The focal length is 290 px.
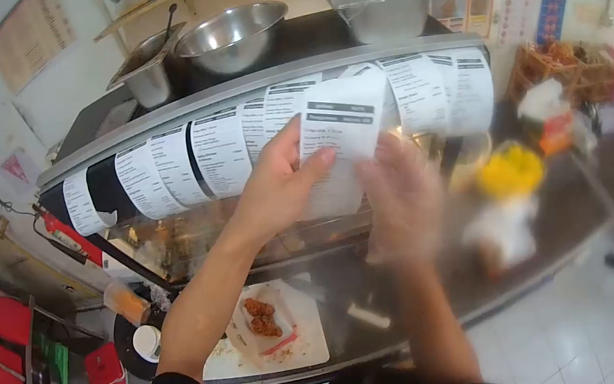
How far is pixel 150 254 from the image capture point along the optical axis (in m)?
0.748

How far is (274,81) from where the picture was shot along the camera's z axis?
1.283 ft

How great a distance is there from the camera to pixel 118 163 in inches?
15.53

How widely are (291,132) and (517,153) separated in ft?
3.503

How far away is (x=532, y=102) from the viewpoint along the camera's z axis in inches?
36.30

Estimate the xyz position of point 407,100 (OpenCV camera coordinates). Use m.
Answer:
(0.138, -0.128, 0.375)

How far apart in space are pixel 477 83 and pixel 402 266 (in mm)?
298

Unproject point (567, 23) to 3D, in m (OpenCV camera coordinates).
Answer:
(1.144, -0.772, 0.737)

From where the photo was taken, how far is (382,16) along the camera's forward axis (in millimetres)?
384

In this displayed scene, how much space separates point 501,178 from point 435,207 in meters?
0.759

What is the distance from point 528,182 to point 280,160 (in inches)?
38.59

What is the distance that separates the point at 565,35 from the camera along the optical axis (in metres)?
0.771

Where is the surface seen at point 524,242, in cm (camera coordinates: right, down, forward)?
(67.4, 16.3, 71.7)

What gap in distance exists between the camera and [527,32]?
825mm

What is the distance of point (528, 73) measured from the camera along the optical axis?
89.6cm

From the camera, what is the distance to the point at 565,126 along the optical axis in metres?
0.852
